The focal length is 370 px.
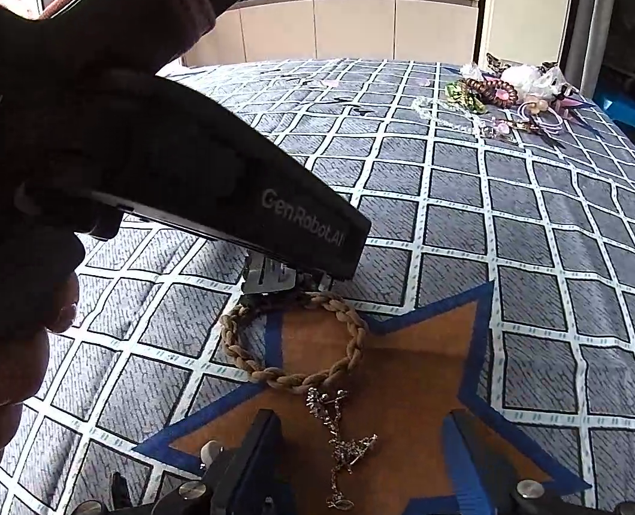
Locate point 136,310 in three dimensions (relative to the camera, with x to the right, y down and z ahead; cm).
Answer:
(-9.2, 2.3, 16.9)

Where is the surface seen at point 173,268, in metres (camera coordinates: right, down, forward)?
(-0.077, 0.003, 0.187)

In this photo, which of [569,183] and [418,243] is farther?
[569,183]

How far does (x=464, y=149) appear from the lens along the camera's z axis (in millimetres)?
261

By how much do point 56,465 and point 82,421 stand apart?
0.081ft

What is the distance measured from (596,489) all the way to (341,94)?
1.295 ft

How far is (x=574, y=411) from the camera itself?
4.28 inches

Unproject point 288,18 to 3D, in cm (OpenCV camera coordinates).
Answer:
(-13.5, -91.7, 118.3)

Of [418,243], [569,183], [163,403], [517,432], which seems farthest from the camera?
[569,183]

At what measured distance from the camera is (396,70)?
1.482 feet

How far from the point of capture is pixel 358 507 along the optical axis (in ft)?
0.32

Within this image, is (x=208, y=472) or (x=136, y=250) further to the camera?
(x=136, y=250)

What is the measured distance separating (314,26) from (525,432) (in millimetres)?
1439

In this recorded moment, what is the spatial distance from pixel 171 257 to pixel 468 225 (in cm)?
16.4

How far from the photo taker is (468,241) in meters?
0.18

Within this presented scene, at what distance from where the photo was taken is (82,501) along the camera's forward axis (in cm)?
9.8

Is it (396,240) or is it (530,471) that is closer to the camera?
(530,471)

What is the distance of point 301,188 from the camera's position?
0.280 feet

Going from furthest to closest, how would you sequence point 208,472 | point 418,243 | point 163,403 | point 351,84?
point 351,84 > point 418,243 > point 163,403 > point 208,472

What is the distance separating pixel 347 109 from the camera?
32.8cm

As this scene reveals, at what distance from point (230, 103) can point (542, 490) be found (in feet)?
1.40

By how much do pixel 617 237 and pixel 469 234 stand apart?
116mm

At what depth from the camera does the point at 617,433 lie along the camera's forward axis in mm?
98
